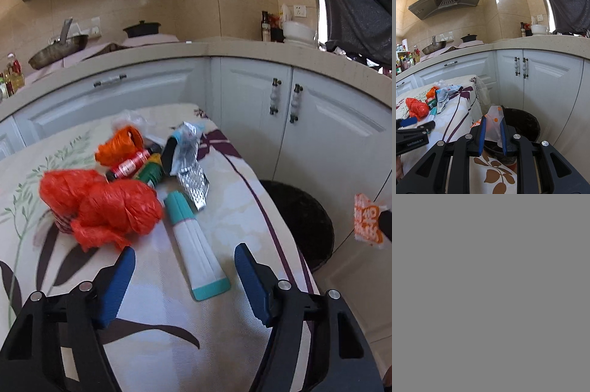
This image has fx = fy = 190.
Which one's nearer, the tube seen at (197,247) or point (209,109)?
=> That's the tube seen at (197,247).
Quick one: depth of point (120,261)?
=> 0.091 meters or so.
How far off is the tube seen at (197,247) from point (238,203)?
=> My estimate is 0.058 meters.
